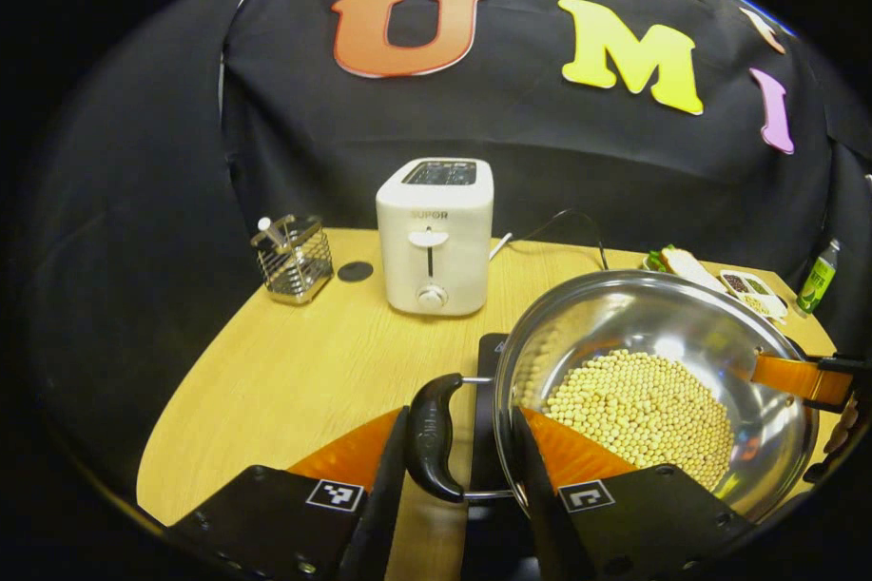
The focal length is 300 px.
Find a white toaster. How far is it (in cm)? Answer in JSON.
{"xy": [436, 195], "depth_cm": 26.3}
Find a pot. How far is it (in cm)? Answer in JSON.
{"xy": [644, 311], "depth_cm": 22.1}
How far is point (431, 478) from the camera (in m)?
0.095
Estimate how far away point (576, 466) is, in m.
0.082
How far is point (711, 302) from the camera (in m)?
0.202
